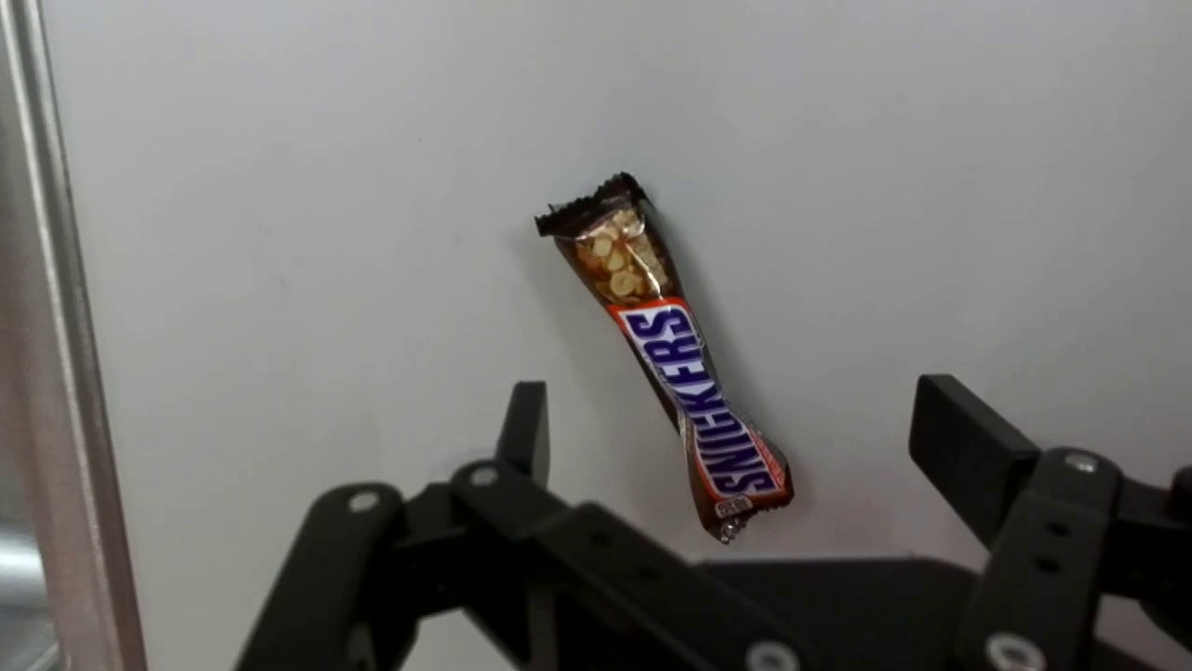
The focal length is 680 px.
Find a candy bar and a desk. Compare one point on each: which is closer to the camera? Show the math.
Candy bar: pixel (676, 362), depth: about 21.0 cm
Desk: pixel (316, 280), depth: about 23.7 cm
Comparison: 21.0 < 23.7
Closer: candy bar
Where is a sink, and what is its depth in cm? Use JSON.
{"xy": [65, 418], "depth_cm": 25.7}
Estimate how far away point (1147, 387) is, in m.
0.24
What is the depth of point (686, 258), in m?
0.23
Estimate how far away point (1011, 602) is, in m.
0.08
